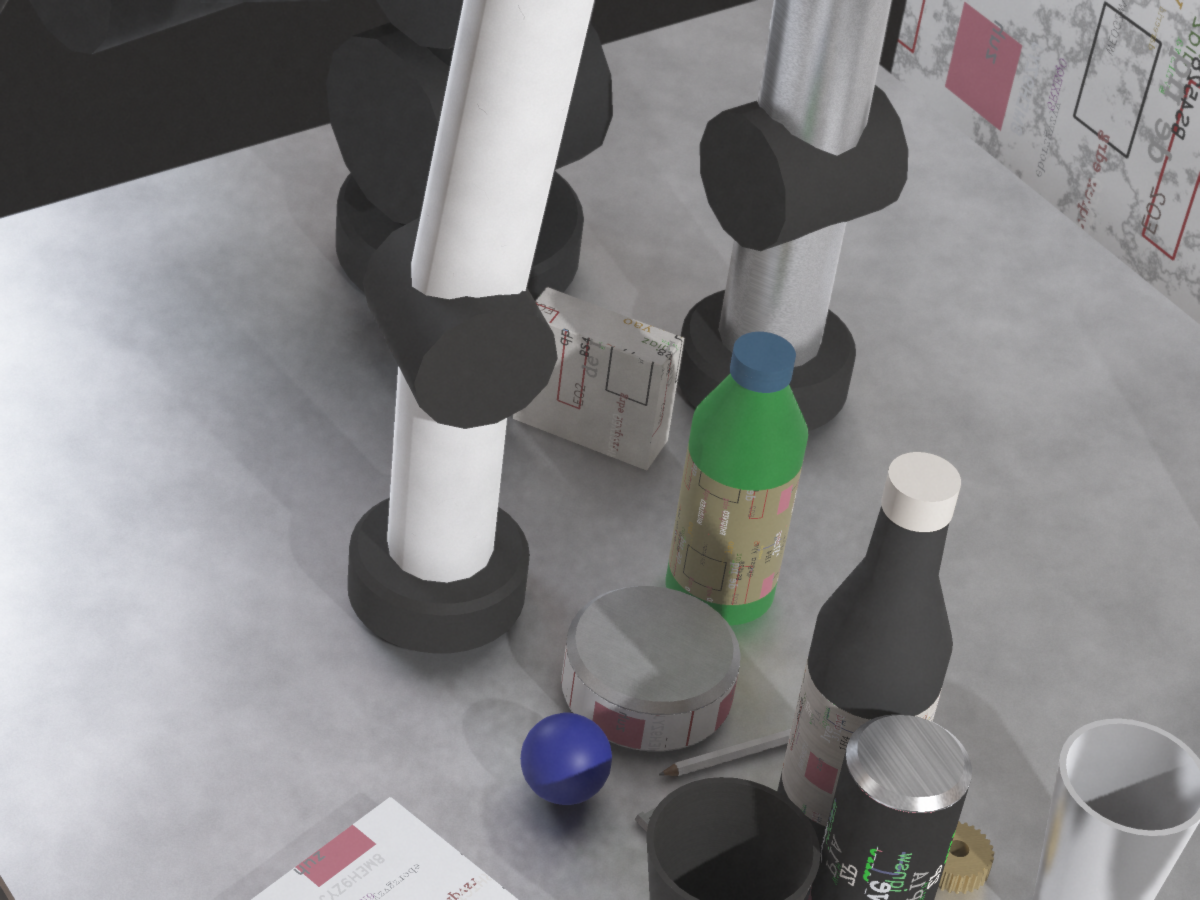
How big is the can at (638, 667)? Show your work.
Physical span ≈ 8.3 cm
Edges: (564, 657), (736, 680)
Span in the image = √((736 − 564)² + (680 − 657)²) = 174 px
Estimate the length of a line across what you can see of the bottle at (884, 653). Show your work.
Physical span ≈ 5.8 cm
Edges: (813, 636), (946, 669)
Span in the image = √((946 − 813)² + (669 − 636)²) = 137 px
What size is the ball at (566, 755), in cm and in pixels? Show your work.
Physical span ≈ 4.2 cm
Edges: (566, 713), (566, 804)
Span in the image = 804 − 713 = 91 px
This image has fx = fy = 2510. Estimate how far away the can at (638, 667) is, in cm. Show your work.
Distance = focal length × physical span ÷ span in the image = 2510 × 8.3 ÷ 174 = 119.7 cm
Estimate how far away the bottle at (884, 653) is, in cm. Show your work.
Distance = focal length × physical span ÷ span in the image = 2510 × 5.8 ÷ 137 = 106.3 cm
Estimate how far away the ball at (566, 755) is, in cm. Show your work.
Distance = focal length × physical span ÷ span in the image = 2510 × 4.2 ÷ 91 = 115.8 cm
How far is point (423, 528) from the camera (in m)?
1.206
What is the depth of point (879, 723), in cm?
105.3
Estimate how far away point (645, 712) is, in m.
1.184
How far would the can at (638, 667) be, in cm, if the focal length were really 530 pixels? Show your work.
Distance = focal length × physical span ÷ span in the image = 530 × 8.3 ÷ 174 = 25.3 cm
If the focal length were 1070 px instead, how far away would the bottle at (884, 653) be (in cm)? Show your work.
Distance = focal length × physical span ÷ span in the image = 1070 × 5.8 ÷ 137 = 45.3 cm
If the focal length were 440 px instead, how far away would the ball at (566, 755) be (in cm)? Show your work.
Distance = focal length × physical span ÷ span in the image = 440 × 4.2 ÷ 91 = 20.3 cm
